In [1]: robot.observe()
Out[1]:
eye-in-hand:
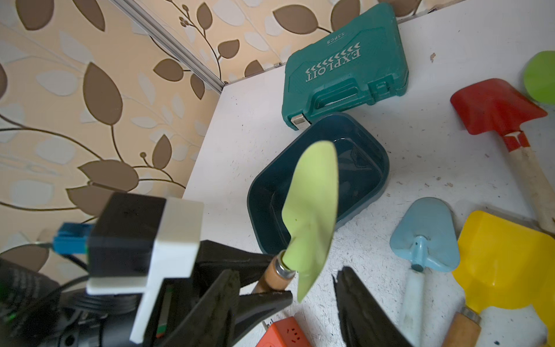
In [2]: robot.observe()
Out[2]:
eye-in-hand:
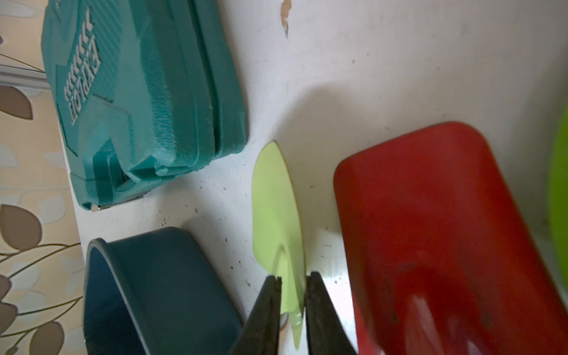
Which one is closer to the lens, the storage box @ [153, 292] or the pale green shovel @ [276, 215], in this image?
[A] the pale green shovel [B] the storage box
A
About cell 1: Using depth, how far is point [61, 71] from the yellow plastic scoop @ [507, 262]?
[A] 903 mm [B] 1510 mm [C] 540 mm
A
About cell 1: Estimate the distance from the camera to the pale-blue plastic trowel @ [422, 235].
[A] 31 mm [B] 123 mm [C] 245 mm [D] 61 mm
C
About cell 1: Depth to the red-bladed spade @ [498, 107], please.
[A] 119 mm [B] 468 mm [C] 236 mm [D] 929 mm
C
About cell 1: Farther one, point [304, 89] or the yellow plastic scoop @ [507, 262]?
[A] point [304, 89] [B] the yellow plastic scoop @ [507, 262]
A
